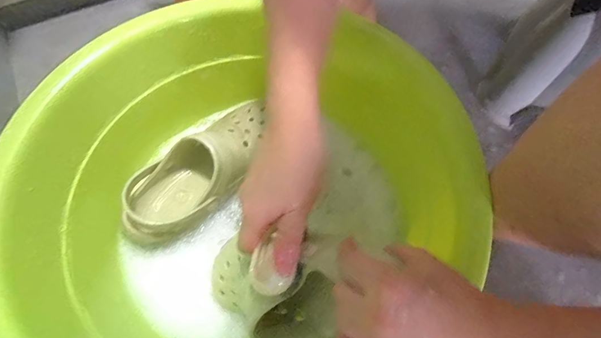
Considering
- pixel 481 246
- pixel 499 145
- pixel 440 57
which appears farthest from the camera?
pixel 440 57

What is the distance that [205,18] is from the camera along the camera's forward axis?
0.451m

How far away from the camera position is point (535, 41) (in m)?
0.497

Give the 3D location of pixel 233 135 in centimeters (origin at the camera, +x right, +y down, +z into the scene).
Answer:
(-8.5, -4.3, 47.5)

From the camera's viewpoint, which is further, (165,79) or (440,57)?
(440,57)

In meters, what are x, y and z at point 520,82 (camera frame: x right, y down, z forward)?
(0.328, -0.129, 0.513)

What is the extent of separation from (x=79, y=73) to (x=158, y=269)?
0.252 metres

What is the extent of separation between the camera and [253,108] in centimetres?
51.1

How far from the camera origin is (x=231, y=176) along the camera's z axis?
46.8 cm

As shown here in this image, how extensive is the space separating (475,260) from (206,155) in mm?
373

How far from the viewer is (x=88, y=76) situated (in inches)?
16.37

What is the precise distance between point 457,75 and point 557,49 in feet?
0.625

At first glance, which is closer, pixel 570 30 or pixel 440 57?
pixel 570 30

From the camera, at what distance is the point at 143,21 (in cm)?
43.4

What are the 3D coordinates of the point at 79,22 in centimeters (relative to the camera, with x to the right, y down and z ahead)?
(-40.7, -27.3, 70.9)

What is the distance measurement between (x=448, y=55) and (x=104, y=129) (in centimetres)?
57.7

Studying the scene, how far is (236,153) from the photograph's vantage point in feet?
1.525

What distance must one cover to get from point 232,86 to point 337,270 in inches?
14.12

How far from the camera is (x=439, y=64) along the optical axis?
25.81 inches

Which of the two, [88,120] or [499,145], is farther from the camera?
[499,145]

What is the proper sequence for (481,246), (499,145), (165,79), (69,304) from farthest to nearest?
(499,145)
(165,79)
(69,304)
(481,246)

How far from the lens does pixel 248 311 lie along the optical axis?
0.350 meters

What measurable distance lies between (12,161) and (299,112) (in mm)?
280
